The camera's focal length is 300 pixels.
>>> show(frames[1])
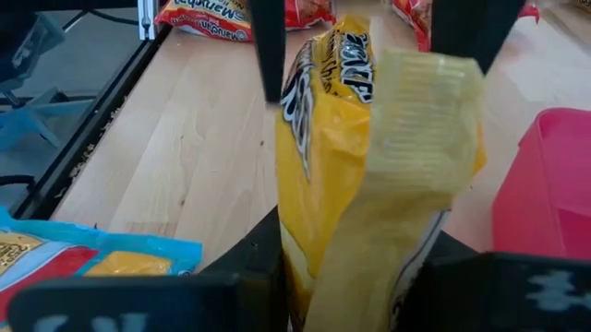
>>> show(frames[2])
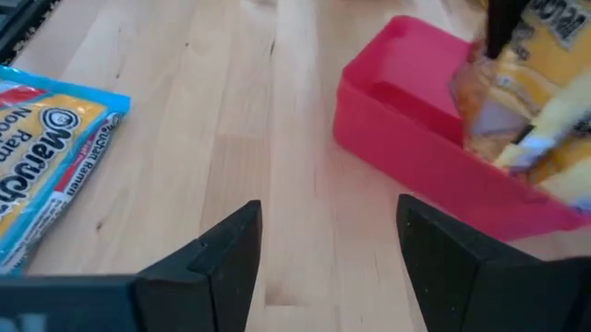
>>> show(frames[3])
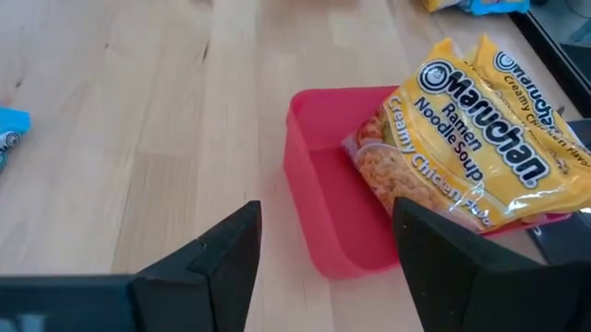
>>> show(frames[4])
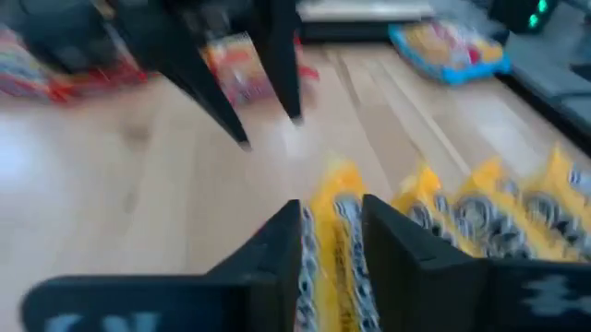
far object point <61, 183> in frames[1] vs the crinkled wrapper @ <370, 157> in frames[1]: point <61, 183> in frames[1]
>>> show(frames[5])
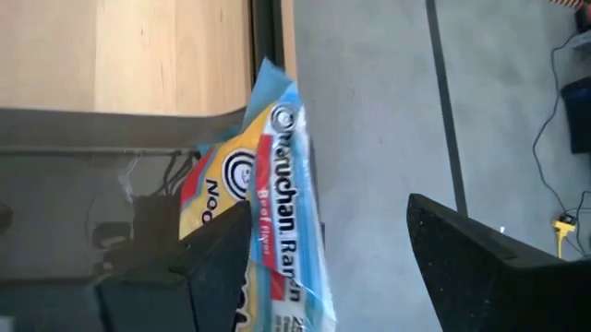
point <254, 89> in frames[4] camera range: 36.6 centimeters
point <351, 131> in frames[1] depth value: 6.2 centimeters
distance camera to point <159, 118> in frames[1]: 26.9 centimeters
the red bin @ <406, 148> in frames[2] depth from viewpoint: 21.1 centimeters
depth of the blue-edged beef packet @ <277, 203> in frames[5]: 10.9 centimeters
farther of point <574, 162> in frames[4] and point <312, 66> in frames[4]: point <312, 66> in frames[4]
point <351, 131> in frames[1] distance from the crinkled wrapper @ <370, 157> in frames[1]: 1.2 centimeters
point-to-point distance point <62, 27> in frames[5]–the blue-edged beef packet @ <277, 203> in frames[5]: 16.9 centimeters
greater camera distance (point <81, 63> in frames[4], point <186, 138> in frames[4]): point <186, 138> in frames[4]
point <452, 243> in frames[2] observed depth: 7.2 centimeters
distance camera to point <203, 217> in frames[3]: 21.0 centimeters
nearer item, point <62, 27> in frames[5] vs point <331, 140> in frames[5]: point <62, 27> in frames[5]
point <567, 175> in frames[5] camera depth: 156.5 centimeters
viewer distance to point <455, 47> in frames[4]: 42.0 centimeters
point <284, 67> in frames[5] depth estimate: 20.3 centimeters
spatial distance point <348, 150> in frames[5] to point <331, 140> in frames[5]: 7.3 centimeters
